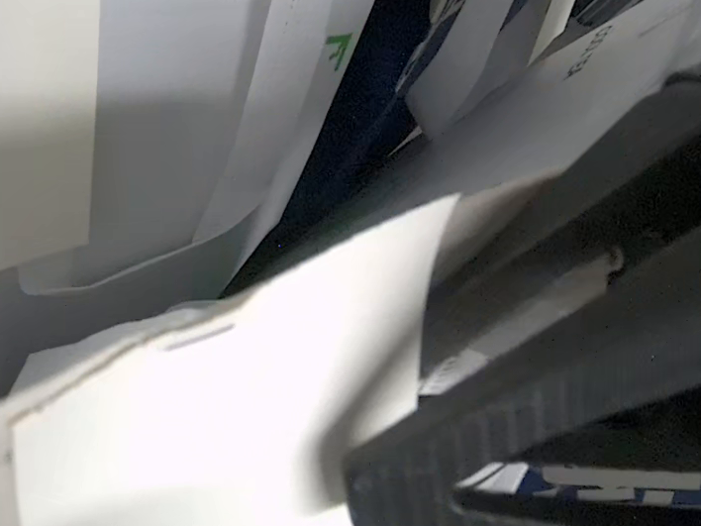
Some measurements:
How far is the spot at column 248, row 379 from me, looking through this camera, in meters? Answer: That's 0.099 m.
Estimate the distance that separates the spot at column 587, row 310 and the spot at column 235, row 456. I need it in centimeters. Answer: About 5.3 cm.
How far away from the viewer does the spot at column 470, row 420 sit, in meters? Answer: Close to 0.097 m.
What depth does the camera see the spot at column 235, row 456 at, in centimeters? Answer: 10.1 cm or so.
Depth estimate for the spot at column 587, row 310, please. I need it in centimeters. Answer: 10.1 cm, roughly.
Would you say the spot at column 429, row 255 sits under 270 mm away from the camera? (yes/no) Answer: yes
